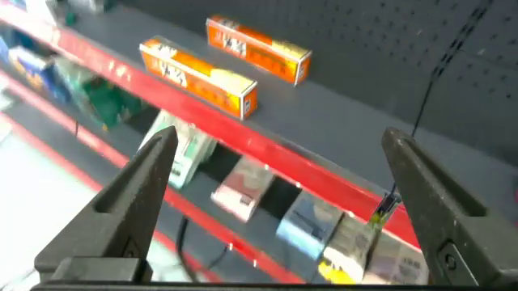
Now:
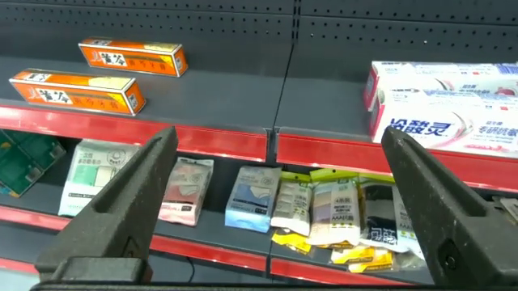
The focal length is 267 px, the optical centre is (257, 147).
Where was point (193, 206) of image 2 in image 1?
[251, 201]
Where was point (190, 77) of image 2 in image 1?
[307, 89]
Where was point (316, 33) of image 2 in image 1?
[468, 78]
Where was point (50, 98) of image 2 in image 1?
[168, 72]
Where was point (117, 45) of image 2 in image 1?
[245, 32]
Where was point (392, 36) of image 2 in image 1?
out of view
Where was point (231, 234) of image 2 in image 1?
[279, 245]
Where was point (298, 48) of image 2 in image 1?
[437, 90]
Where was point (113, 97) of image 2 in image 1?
[230, 97]
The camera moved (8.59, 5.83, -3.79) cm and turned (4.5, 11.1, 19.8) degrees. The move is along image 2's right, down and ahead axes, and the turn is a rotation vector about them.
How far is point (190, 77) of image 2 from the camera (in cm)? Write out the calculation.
Match in image 1: (307, 89)
Lens distortion: small
With the camera's turn undone = (307, 89) rotated by (-4.5, -11.1, -19.8) degrees = (237, 106)
Parallax in x = 237 − 190 = 47 px
Pixels from centre = 237 − 257 = -20 px
Depth = (focal length × move right − pixels from centre × move ahead) ÷ parallax = (267 × 8.59 − (-20) × (-3.79)) ÷ 47 = (2293.53 − 75.8) ÷ 47 = 2217.73 ÷ 47 = 47.2 cm
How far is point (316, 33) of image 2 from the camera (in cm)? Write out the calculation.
Match in image 1: (468, 78)
Lens distortion: small
With the camera's turn undone = (468, 78) rotated by (-4.5, -11.1, -19.8) degrees = (365, 56)
Parallax in x = 365 − 316 = 49 px
Pixels from centre = 365 − 257 = 108 px
Depth = (focal length × move right − pixels from centre × move ahead) ÷ parallax = (267 × 8.59 − 108 × (-3.79)) ÷ 49 = (2293.53 − (-409.32)) ÷ 49 = 2702.85 ÷ 49 = 55.2 cm
